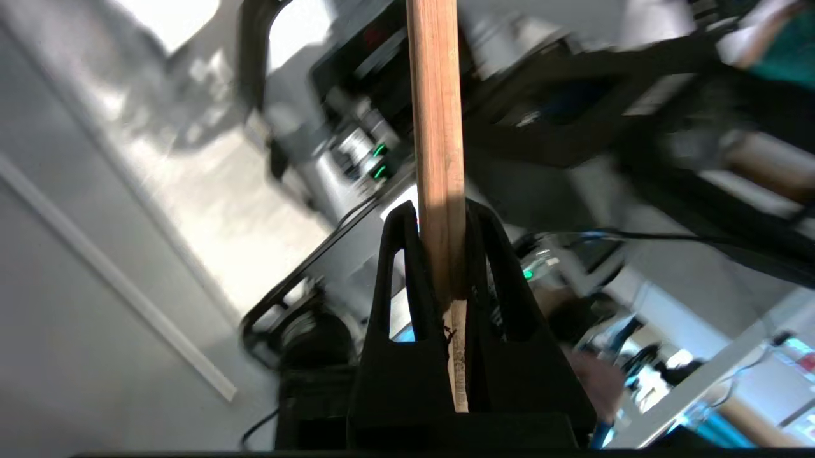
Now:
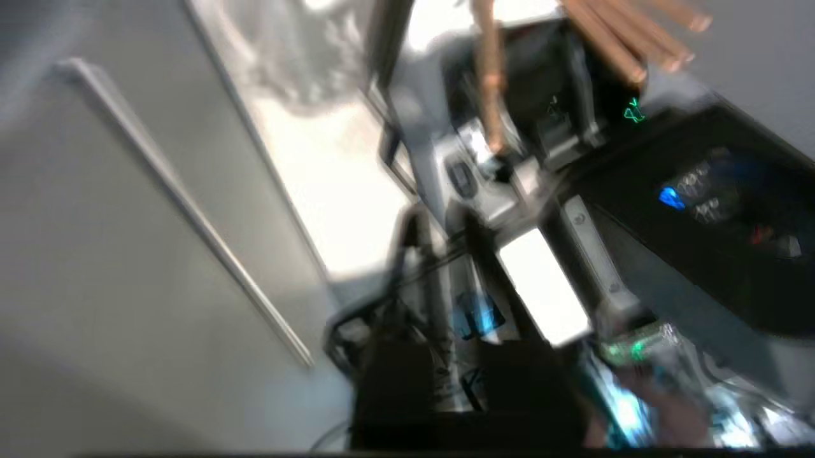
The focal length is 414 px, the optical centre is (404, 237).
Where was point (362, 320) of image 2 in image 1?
[277, 305]
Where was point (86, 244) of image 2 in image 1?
out of view
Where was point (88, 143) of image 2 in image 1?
out of view
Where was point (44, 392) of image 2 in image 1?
out of view
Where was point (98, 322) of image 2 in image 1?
out of view
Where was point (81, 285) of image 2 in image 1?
out of view
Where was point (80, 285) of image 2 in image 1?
out of view
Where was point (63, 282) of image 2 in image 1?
out of view
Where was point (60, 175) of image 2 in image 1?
out of view
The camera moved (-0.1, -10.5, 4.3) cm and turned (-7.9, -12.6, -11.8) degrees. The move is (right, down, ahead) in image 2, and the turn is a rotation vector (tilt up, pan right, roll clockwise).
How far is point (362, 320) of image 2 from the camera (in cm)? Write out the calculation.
Match in image 1: (277, 305)
Lens distortion: small
Corrected for the turn = (277, 305) rotated by (7.9, 12.6, 11.8) degrees = (367, 229)
Parallax in y = 229 - 320 = -91 px
Pixels from centre = 229 - 237 = -8 px
Depth = (focal length * move down - pixels from centre * move ahead) / parallax = (414 * (-10.5) - (-8) * 4.3) / (-91) = (-4347 - (-34.4)) / (-91) = -4312.6 / (-91) = 47.4 cm
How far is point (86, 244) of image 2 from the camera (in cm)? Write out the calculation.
Match in image 1: out of view, so can't triangulate
Depth by eye: about 31.0 cm
